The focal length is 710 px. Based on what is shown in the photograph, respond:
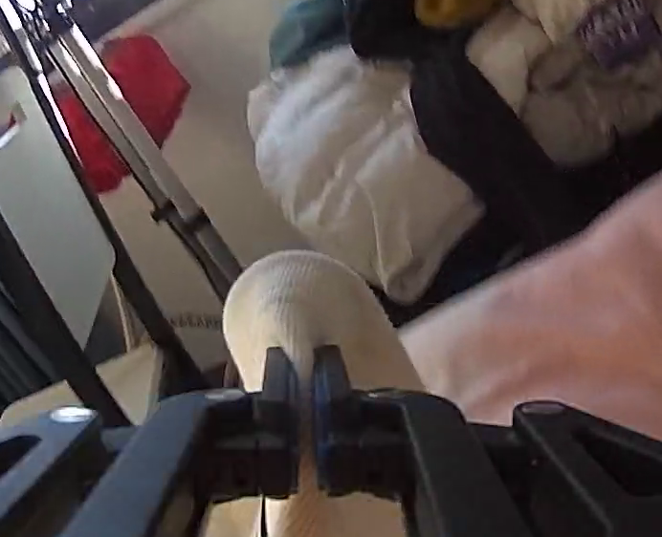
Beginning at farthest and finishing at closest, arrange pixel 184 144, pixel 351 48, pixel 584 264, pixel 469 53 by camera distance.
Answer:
pixel 184 144, pixel 351 48, pixel 469 53, pixel 584 264

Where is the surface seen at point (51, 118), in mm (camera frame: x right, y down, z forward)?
(-434, -227, 1027)

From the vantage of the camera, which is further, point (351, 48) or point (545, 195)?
point (351, 48)

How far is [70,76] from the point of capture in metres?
1.124

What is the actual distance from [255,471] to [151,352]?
1176mm

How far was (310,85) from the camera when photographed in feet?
3.598

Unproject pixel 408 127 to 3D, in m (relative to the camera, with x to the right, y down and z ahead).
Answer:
(0.104, -0.188, 0.939)

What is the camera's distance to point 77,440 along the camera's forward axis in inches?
3.26

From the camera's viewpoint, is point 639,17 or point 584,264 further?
point 639,17

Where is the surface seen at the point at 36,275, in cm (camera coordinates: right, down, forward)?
(-35.3, 1.4, 80.8)

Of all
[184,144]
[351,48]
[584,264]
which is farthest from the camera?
[184,144]

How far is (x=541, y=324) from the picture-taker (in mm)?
384

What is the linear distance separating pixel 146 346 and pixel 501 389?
0.972 metres

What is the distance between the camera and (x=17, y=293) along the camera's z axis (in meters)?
0.797

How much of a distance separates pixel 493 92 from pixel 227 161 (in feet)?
2.361

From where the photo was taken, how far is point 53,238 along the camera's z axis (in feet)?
2.937

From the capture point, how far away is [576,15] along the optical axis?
82.8cm

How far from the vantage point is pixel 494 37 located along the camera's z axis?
0.905 m

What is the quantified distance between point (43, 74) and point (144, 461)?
118.1 cm

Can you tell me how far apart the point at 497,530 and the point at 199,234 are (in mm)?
1209

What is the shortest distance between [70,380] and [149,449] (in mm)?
825

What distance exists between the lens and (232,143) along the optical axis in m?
1.452

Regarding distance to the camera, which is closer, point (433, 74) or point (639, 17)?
point (639, 17)
